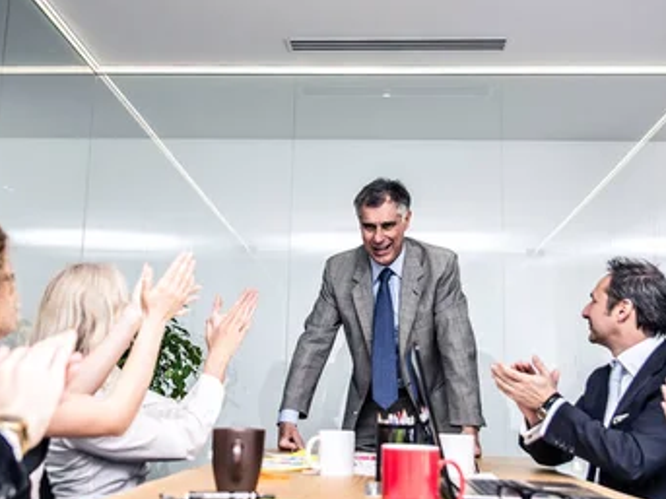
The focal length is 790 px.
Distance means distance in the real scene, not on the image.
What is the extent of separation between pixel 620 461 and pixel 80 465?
1.28 m

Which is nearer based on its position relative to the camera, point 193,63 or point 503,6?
point 503,6

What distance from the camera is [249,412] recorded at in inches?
183

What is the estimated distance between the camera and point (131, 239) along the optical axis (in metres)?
4.83

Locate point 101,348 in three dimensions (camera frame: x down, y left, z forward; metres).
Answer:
(0.21, 0.49, 1.71)

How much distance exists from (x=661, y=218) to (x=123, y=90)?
3.31 m

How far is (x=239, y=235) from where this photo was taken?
4.79 meters

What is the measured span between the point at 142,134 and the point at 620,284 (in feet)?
10.7

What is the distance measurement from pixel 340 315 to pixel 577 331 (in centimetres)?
187

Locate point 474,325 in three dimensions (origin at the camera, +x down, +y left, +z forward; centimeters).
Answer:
(44, -83, 457)

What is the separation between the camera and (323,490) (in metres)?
1.48

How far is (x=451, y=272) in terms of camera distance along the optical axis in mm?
3234

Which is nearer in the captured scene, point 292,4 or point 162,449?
point 162,449

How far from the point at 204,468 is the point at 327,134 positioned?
318 centimetres

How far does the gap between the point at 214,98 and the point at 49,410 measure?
394 cm

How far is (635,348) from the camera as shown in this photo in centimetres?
249

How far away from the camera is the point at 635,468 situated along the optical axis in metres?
1.90

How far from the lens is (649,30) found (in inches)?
155

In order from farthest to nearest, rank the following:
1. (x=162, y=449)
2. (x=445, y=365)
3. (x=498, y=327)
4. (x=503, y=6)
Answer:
(x=498, y=327)
(x=503, y=6)
(x=445, y=365)
(x=162, y=449)

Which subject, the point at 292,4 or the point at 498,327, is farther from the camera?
the point at 498,327

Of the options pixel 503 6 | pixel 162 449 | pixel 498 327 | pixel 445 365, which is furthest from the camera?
pixel 498 327

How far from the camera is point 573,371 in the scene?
454 centimetres

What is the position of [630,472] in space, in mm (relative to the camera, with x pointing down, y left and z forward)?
(544, -724, 1895)
